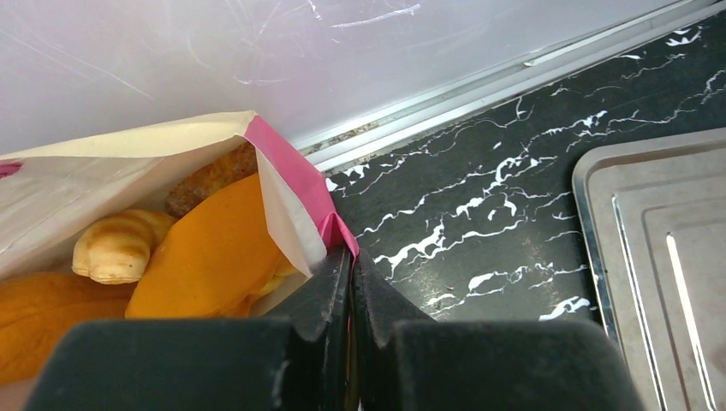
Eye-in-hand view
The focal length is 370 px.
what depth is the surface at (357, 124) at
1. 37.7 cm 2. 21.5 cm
1.
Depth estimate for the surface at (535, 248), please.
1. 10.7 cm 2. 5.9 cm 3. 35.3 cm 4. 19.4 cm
3.
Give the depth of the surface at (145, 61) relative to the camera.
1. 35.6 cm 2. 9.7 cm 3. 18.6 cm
3.
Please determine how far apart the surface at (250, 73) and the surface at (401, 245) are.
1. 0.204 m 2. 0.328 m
1.
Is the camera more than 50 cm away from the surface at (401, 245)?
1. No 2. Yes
1.
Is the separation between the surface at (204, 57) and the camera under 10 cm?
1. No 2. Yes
1.
